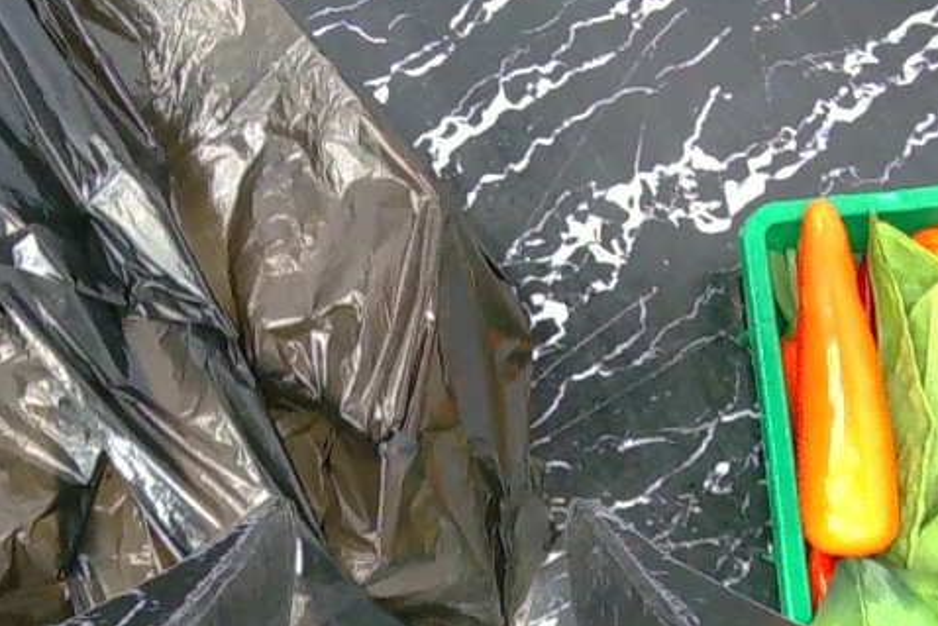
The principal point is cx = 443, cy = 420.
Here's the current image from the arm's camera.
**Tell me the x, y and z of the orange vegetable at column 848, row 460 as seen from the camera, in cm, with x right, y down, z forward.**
(19.5, 1.9, 36.7)

